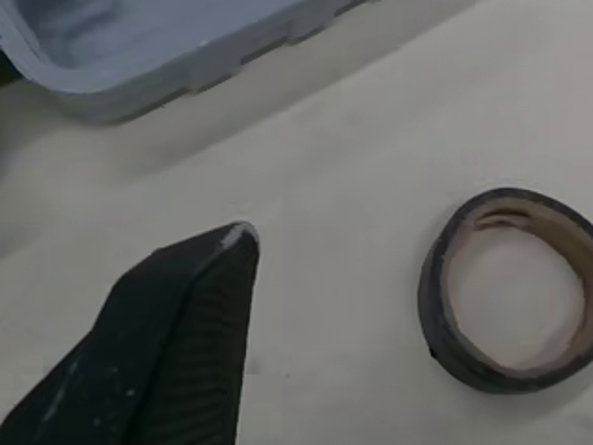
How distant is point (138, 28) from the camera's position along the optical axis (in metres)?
0.17

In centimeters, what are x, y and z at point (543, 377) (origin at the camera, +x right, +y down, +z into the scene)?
(4.9, 3.1, 14.1)

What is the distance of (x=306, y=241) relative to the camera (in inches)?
6.30

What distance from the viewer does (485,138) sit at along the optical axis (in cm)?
16.9

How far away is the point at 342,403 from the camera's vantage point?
0.493ft

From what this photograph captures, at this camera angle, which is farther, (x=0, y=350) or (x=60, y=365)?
(x=0, y=350)

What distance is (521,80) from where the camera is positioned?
174 millimetres

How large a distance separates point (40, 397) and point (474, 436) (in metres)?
0.10

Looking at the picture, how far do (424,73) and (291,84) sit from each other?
32mm

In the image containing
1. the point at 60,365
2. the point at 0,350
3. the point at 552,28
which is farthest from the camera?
the point at 552,28

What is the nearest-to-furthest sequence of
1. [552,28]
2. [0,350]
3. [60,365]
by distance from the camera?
[60,365], [0,350], [552,28]

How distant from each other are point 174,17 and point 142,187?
0.04 m

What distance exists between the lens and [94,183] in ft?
0.53

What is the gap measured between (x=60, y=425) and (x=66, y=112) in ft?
0.37

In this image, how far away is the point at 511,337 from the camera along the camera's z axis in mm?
155

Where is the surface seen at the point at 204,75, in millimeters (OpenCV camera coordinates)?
(-19, -32, 159)

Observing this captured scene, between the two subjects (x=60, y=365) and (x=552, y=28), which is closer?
(x=60, y=365)

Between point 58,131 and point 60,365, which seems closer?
point 60,365

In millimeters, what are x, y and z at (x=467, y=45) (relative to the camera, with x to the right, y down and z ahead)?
(42, -44, 176)

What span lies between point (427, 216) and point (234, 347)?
0.08 meters

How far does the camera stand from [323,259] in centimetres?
15.9

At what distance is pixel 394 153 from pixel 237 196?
3.7cm

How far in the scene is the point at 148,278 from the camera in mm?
80
